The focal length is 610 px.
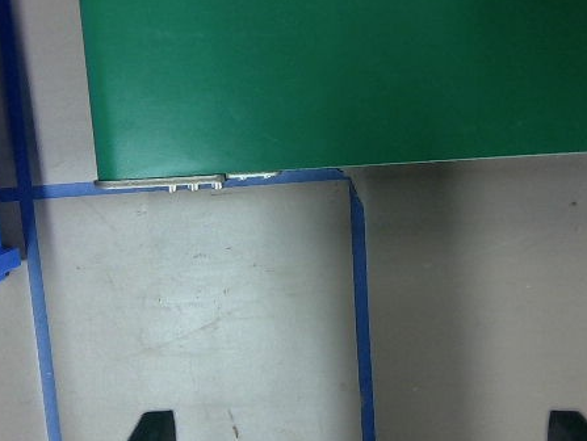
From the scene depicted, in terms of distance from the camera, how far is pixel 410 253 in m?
0.452

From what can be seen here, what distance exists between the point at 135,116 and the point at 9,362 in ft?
0.755

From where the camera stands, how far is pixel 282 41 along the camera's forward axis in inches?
14.34

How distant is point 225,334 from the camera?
465mm

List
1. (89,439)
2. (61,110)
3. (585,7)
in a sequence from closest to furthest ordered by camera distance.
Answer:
(585,7) < (61,110) < (89,439)

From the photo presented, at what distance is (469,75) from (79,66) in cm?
26.9

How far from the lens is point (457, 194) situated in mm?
445

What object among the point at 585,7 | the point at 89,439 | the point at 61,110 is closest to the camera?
the point at 585,7

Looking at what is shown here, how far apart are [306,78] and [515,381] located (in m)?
0.284

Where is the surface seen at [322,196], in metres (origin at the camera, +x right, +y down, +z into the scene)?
(0.021, -0.018, 0.447)

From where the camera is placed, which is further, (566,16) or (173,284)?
(173,284)

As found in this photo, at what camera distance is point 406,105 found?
368 millimetres

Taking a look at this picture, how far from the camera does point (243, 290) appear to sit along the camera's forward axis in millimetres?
459

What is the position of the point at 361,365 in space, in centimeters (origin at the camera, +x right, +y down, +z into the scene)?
(5.2, 11.1, 46.6)

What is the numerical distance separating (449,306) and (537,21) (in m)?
0.212

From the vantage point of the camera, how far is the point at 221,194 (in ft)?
1.472

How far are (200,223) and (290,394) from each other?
0.148 m

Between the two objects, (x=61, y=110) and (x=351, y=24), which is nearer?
(x=351, y=24)

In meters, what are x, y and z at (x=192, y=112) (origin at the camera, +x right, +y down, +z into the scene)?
(-0.061, -0.066, 0.371)

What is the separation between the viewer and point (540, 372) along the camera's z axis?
0.464 meters

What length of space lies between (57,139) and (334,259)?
0.219 meters

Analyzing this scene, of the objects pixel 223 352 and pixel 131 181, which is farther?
pixel 223 352

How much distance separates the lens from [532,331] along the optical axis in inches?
18.09
